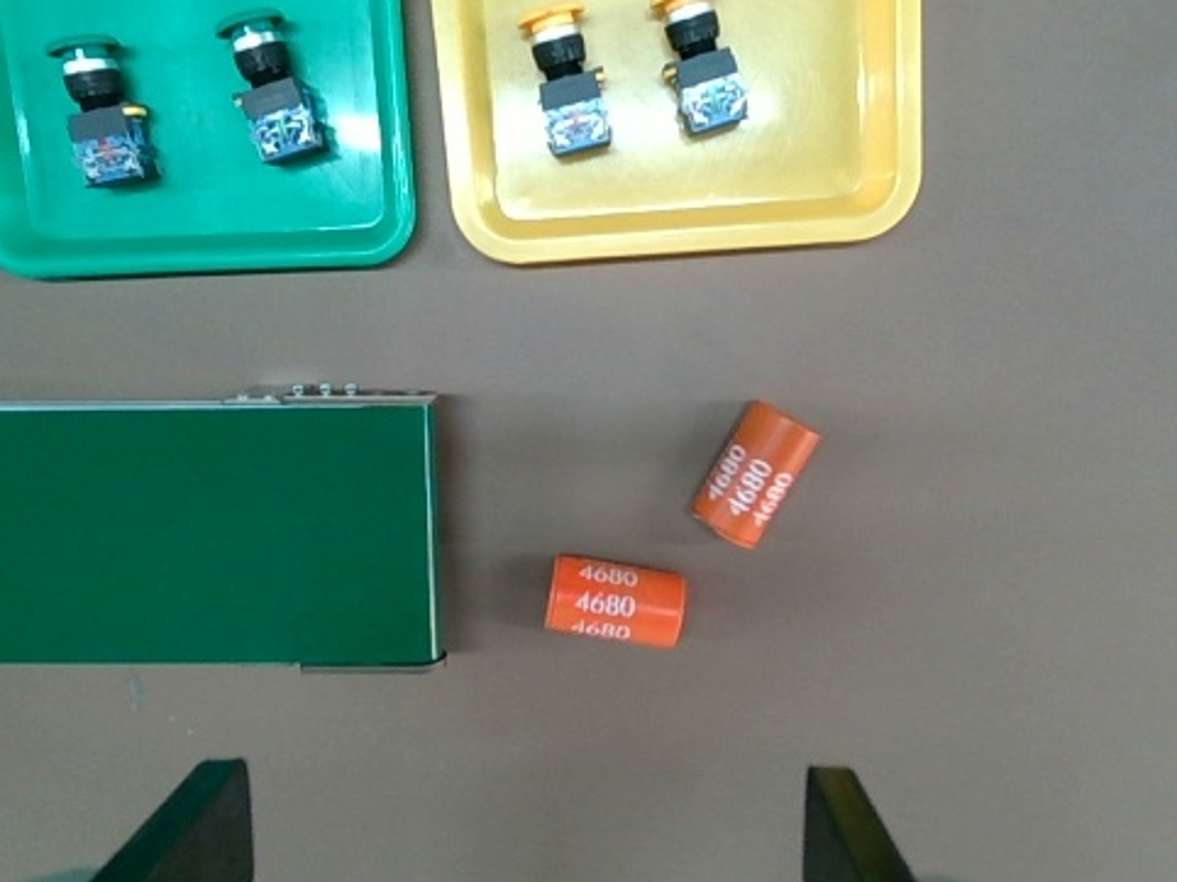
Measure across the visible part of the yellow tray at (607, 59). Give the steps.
Actual size ≈ 26.7 cm
Endpoints: (438, 59), (919, 59)
Size in pixels = 919 - 438 = 481 px
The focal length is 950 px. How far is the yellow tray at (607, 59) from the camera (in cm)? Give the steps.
Distance = focal length * actual size / size in pixels = 950 * 26.7 / 481 = 52.7 cm
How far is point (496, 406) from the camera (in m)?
0.581
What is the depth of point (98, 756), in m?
0.624
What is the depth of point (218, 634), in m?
0.534
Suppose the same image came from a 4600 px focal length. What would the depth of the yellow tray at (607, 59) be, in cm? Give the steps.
Distance = focal length * actual size / size in pixels = 4600 * 26.7 / 481 = 255.3 cm
